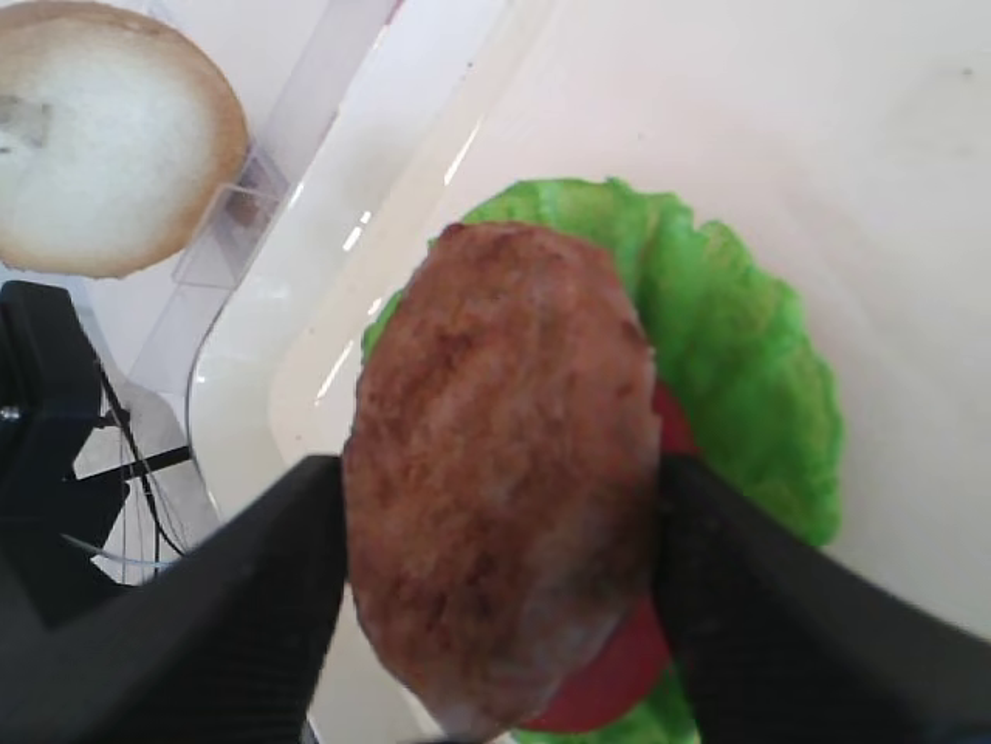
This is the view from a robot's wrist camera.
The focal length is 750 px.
For the fingers to line up with the tomato slice seen at 600,693, the hand should shift 0.7 inches to the right.
For the arm to point straight at the tomato slice seen at 600,693, its up/down shift in the gripper's own frame is 1.4 inches down.
